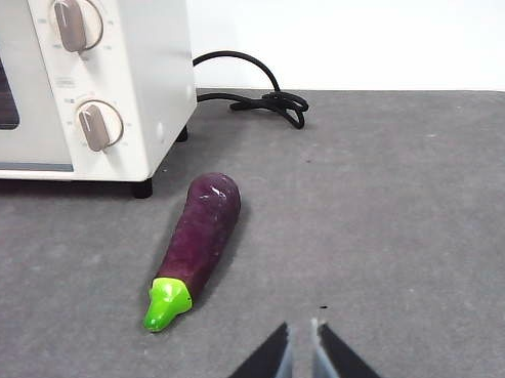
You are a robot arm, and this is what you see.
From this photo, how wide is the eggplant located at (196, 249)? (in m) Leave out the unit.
0.034
